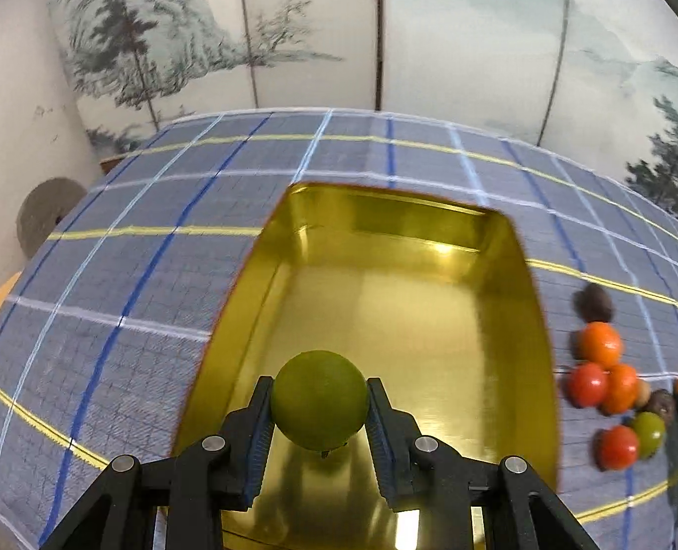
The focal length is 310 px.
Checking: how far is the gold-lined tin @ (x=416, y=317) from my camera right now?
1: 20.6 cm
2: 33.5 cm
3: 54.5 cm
1
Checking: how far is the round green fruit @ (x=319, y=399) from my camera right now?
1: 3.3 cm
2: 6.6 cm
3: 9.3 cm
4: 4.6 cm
3
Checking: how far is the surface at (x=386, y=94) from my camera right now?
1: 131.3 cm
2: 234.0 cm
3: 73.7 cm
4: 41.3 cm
3
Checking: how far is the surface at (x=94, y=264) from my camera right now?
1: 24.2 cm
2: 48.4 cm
1
